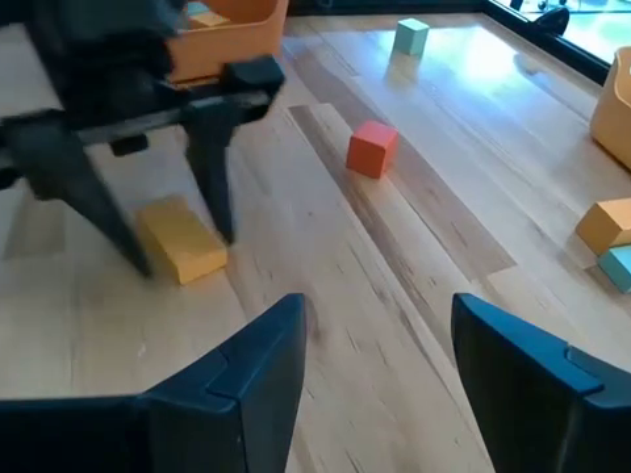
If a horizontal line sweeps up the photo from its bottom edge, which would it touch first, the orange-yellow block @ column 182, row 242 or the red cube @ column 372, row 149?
The orange-yellow block.
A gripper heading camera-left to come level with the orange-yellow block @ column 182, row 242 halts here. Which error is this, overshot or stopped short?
Stopped short.
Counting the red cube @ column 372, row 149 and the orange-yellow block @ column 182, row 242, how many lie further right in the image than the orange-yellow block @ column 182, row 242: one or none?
One.
